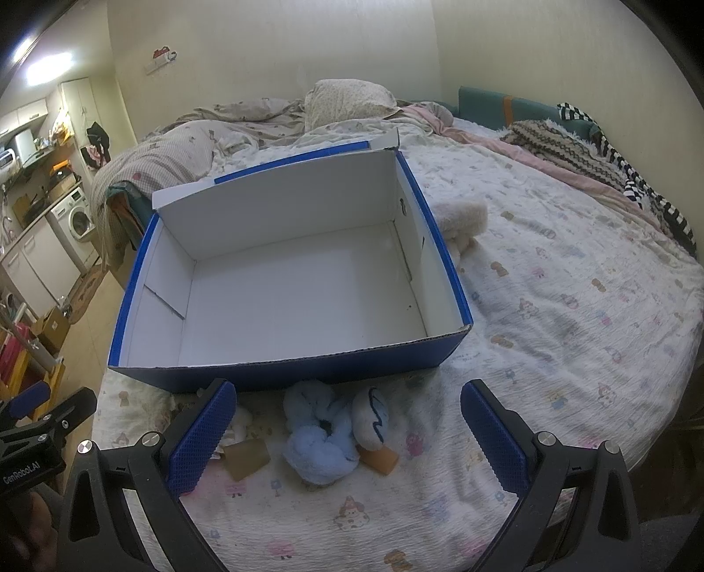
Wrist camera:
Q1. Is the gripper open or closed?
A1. It's open.

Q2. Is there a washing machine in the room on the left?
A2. Yes, a white front-loading one.

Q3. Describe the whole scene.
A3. A large open box, white inside with blue edges, sits empty on a bed covered with a pale patterned sheet, and a few small items, including a fluffy light blue one, lie in front of it. Blankets and a pillow are bunched up toward the back of the bed, and a kitchen area is visible on the left. Two black gripper fingers with blue pads reach in from the bottom.

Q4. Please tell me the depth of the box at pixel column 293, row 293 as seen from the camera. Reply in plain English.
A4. Approximately 343 mm.

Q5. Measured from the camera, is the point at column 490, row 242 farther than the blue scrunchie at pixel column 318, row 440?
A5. yes

